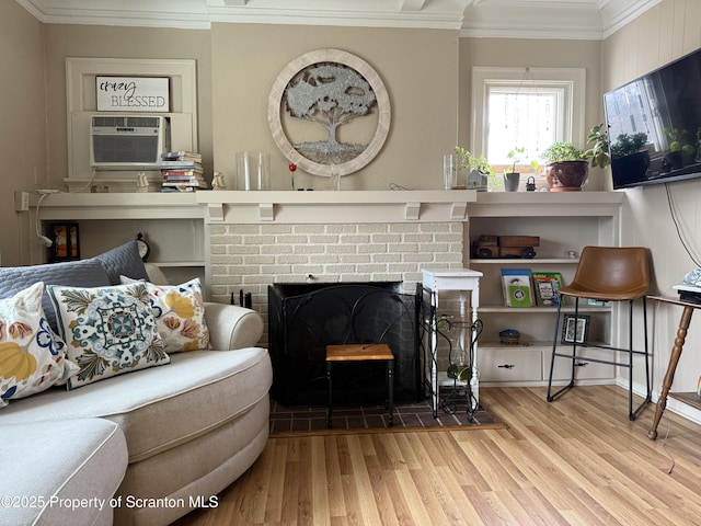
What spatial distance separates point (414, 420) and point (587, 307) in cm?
157

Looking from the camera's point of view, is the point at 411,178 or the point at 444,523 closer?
the point at 444,523

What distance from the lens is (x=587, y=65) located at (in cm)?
345

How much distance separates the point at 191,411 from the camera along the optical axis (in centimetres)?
167

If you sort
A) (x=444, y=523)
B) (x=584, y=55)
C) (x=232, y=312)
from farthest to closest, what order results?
(x=584, y=55), (x=232, y=312), (x=444, y=523)

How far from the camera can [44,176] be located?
10.2ft

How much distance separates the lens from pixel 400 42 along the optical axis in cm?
316

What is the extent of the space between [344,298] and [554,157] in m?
1.73

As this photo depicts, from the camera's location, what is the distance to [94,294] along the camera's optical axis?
192 cm

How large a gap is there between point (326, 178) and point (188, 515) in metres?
2.09

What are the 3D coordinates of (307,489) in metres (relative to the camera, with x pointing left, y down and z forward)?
(0.17, 0.91, 1.94)

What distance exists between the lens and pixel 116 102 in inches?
126

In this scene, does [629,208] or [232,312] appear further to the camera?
[629,208]

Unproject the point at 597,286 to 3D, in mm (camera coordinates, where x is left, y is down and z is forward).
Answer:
(-1565, 149, 3049)

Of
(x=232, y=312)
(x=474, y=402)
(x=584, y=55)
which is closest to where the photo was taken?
(x=232, y=312)

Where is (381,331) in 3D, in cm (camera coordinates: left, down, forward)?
(-19, 42, 292)

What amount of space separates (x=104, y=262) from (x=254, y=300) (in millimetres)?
973

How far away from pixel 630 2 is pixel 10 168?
3.90 m

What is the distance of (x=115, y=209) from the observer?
305 centimetres

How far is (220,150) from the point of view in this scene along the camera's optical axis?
310cm

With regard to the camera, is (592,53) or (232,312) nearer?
(232,312)

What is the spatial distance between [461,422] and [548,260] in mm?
1317

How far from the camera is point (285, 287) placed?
3090mm
